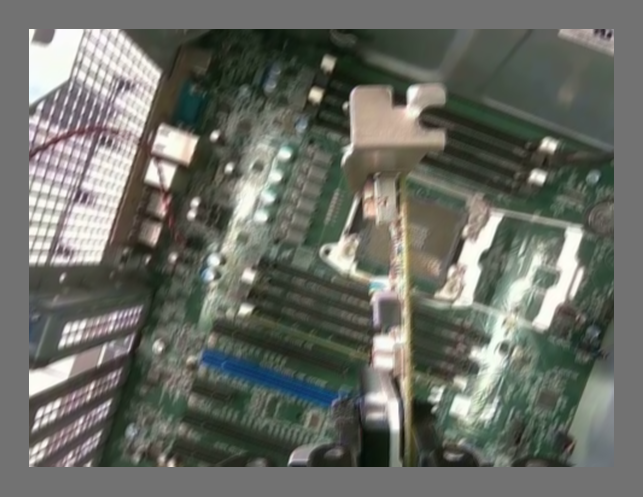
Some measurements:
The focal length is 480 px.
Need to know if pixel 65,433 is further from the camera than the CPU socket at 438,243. no
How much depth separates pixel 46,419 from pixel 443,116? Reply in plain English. Measured from the camera, pixel 443,116 sits behind pixel 46,419 by 7.6 cm.
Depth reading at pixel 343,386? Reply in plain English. The picture puts pixel 343,386 at a depth of 30.0 cm.
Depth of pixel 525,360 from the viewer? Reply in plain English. The estimated depth of pixel 525,360 from the camera is 29.6 cm.
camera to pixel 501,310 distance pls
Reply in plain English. The depth of pixel 501,310 is 29.6 cm.
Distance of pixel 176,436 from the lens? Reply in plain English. Seen from the camera, pixel 176,436 lies at a depth of 30.7 cm.
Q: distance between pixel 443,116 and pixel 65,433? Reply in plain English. The estimated distance from pixel 65,433 to pixel 443,116 is 28.1 cm.
